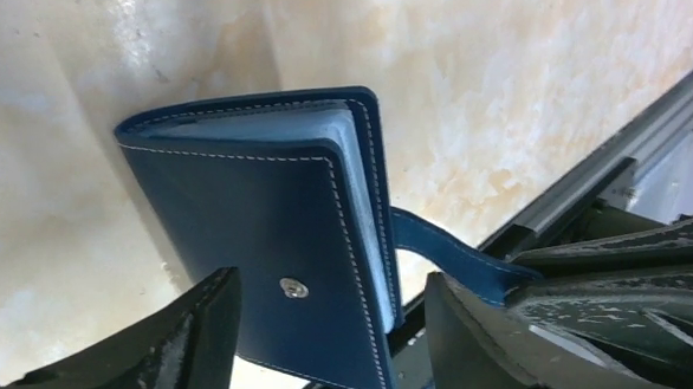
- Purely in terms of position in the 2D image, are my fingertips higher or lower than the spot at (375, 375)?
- Higher
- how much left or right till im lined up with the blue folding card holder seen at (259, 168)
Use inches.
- Left by 0.7 inches
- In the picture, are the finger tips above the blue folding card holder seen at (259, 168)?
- No
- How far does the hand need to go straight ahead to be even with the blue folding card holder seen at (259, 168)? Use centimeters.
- 1.4 centimeters
